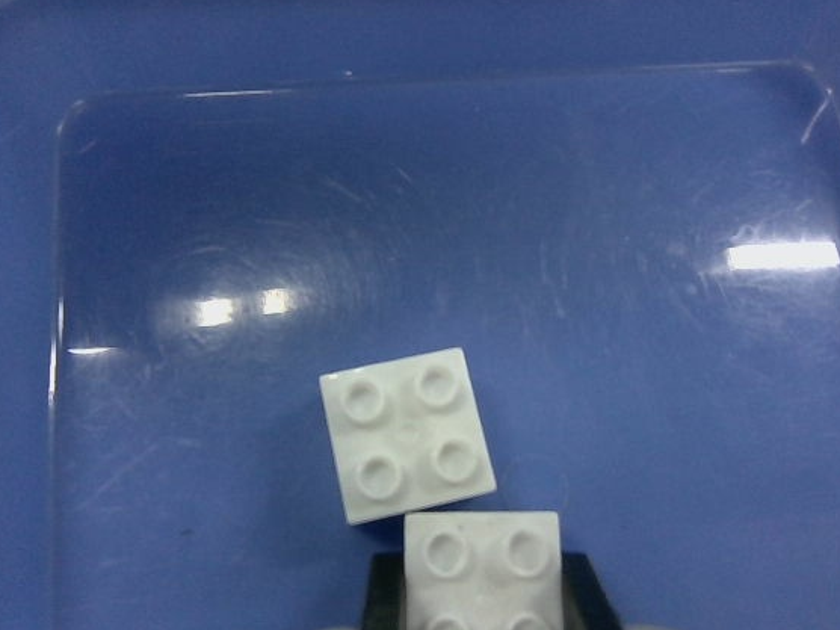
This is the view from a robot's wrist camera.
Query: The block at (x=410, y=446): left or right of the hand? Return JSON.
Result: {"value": "left"}
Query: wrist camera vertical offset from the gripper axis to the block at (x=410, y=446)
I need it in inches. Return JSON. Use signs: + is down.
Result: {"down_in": -1.5}
